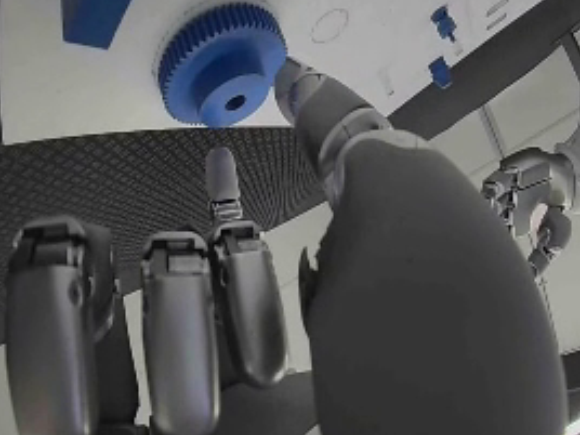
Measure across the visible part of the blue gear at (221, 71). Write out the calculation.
Real span ≈ 4.7 cm
Opposite edges: (221, 5), (221, 126)
Apparent span = 126 − 5 = 121 px
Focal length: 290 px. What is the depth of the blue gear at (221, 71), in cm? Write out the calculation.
Depth = focal length × real span / apparent span = 290 × 4.7 / 121 = 11.3 cm
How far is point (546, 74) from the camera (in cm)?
104.9
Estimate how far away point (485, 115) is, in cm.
126.7
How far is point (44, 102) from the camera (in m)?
0.087
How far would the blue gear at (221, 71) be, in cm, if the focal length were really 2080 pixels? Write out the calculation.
Depth = focal length × real span / apparent span = 2080 × 4.7 / 121 = 80.8 cm
